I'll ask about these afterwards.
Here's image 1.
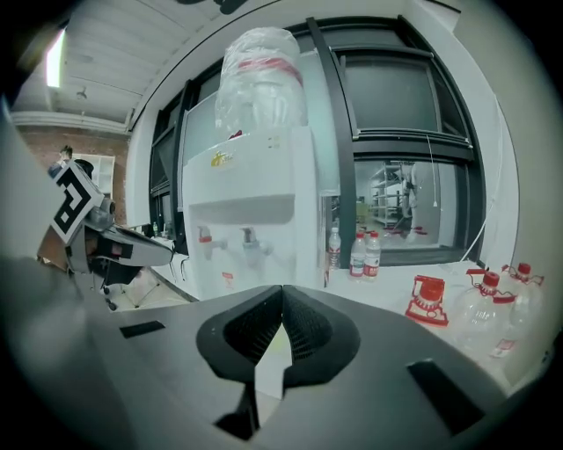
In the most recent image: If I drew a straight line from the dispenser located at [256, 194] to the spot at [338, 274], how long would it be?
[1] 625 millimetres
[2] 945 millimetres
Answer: 1
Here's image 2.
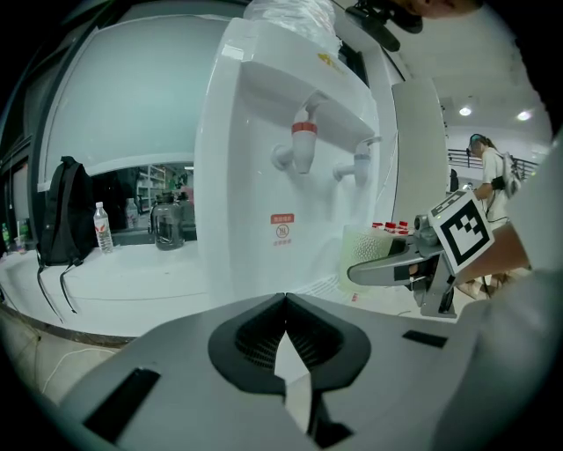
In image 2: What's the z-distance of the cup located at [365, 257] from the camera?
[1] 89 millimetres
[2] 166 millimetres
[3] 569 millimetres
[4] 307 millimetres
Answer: 2
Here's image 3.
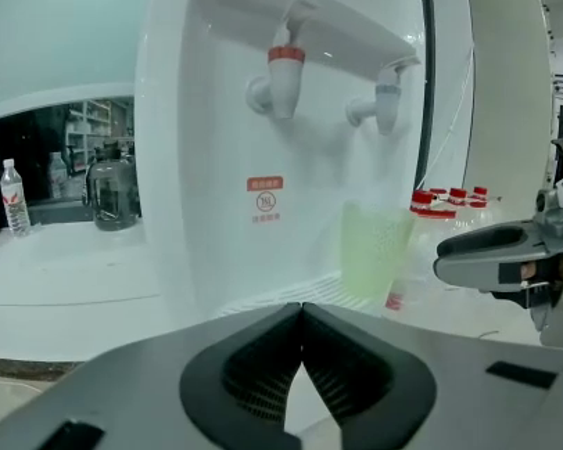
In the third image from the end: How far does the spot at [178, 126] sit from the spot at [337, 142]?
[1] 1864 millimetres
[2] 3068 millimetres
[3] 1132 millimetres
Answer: 1
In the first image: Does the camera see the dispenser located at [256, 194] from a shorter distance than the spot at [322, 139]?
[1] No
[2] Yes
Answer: 2
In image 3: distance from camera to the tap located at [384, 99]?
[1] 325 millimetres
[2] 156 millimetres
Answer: 2
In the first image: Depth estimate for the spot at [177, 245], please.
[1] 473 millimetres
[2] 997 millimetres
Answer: 2
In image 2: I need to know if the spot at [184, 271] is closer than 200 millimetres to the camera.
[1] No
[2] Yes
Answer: 1
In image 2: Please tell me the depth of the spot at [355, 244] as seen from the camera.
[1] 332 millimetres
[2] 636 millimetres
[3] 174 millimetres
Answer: 3
